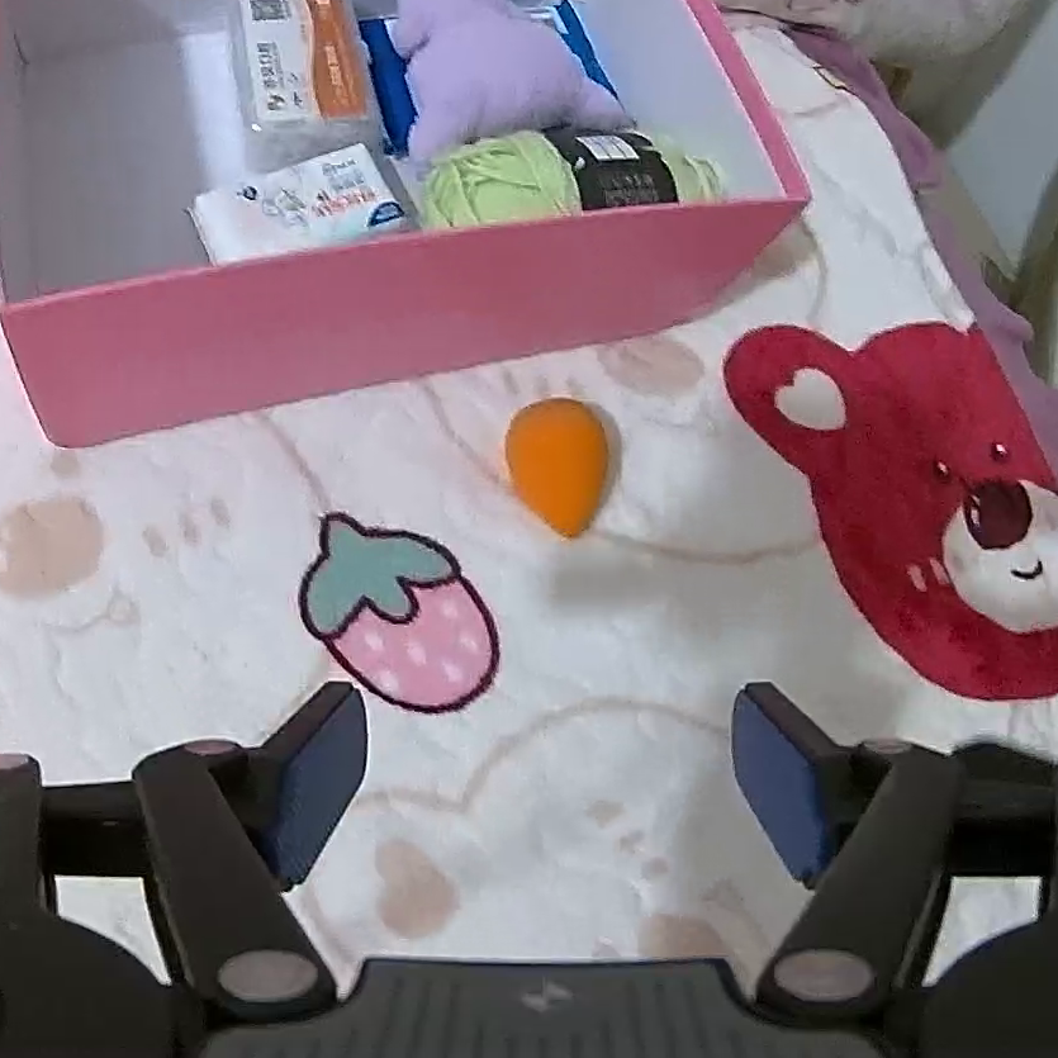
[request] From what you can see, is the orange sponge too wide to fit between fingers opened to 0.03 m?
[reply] Yes
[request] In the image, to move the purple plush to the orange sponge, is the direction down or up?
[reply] Down
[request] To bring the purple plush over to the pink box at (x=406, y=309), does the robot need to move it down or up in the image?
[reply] Down
